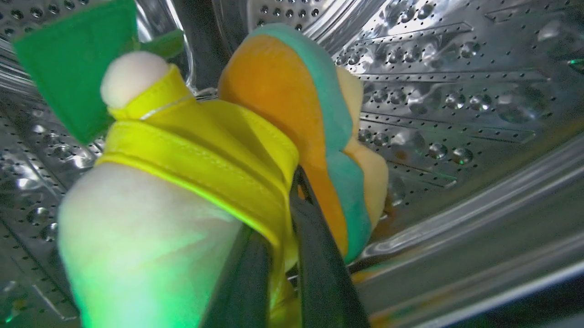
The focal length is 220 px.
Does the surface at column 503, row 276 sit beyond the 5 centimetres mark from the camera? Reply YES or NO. YES
